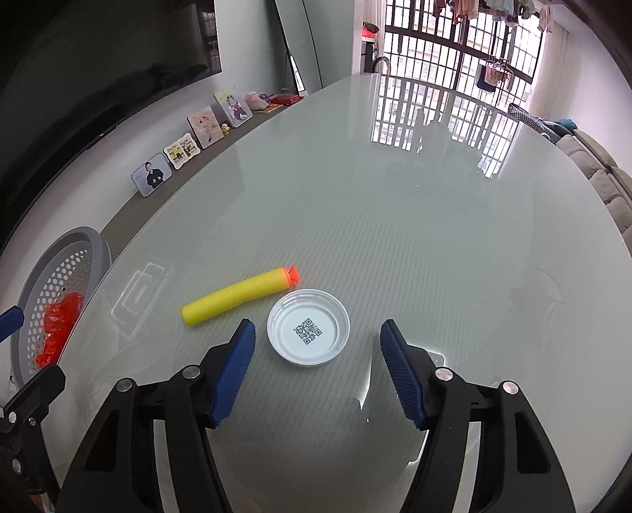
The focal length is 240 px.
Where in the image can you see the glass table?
(395,221)

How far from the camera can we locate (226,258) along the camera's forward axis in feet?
0.507

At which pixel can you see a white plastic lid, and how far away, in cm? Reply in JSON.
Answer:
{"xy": [308, 332], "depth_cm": 12.4}

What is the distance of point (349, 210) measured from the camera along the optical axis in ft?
0.590

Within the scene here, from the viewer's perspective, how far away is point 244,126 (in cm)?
111.3

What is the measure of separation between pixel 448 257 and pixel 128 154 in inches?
44.15

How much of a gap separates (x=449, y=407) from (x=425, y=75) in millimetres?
4045

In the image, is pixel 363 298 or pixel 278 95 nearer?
pixel 363 298

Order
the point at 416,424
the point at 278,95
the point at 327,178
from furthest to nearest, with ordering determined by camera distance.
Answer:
1. the point at 278,95
2. the point at 327,178
3. the point at 416,424

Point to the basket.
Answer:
(95, 245)

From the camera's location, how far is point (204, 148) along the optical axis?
3.207 ft

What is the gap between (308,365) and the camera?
0.370 ft

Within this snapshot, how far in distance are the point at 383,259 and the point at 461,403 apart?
0.109m

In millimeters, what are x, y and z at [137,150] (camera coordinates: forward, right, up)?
(727, -755, 497)

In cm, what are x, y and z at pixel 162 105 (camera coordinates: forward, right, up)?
(73.5, -68.5, 72.9)

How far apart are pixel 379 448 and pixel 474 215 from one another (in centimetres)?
20.0

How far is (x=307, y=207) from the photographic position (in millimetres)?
182

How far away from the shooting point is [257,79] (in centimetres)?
124.7

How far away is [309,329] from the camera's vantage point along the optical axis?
0.412ft

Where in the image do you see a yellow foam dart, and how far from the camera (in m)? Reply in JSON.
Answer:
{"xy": [237, 296], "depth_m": 0.128}

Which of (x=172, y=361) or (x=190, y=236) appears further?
(x=190, y=236)
